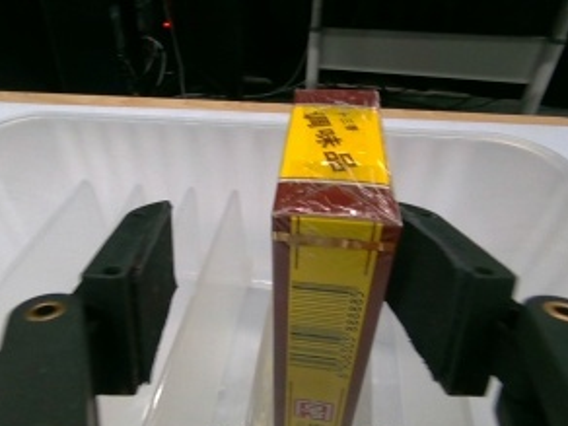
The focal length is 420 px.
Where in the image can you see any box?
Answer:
<335, 226>
